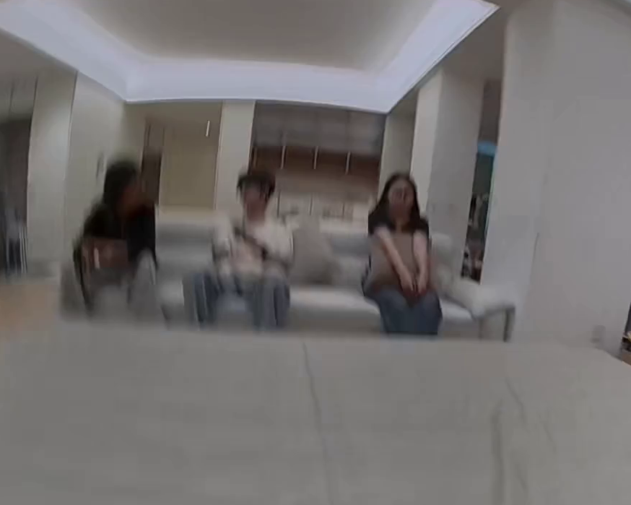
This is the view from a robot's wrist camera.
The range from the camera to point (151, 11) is 11 ft.
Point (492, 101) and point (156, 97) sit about 14 ft from each other.
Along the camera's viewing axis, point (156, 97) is 18 ft out.
